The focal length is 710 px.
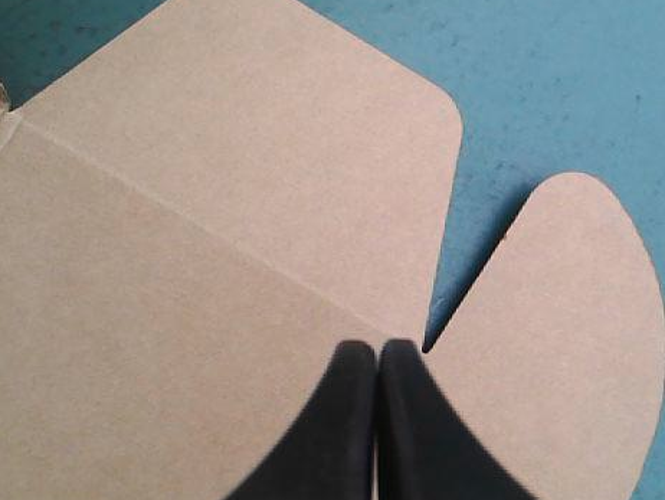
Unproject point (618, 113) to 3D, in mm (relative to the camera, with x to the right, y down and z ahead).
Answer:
(124, -59, 301)

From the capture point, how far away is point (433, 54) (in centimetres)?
29.3

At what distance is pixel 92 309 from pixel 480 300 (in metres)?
0.15

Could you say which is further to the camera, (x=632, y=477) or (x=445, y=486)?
(x=632, y=477)

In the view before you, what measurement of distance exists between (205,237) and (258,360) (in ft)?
0.17

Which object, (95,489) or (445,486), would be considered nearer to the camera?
(445,486)

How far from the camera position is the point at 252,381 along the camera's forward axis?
27.8 centimetres

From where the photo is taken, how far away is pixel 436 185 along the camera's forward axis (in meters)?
0.29

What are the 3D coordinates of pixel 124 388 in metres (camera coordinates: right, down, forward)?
(-0.077, 0.051, 0.273)

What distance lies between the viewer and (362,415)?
0.09 meters

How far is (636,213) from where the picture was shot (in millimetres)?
300

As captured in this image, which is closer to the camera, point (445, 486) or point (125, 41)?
point (445, 486)

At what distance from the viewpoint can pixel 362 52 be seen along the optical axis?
0.29 meters

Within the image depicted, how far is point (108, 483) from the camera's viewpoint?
270mm

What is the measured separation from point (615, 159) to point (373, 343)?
0.429ft

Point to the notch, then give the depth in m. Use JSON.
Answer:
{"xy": [429, 339], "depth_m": 0.288}

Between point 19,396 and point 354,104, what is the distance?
6.55 inches

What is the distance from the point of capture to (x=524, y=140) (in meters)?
0.30
